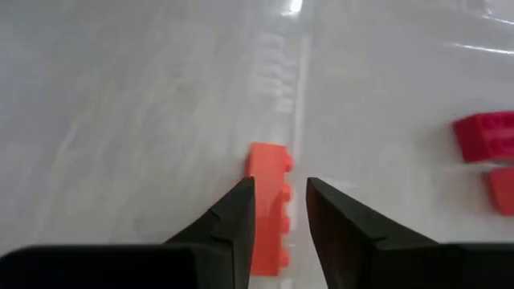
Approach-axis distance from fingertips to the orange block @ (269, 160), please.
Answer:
2.9 centimetres
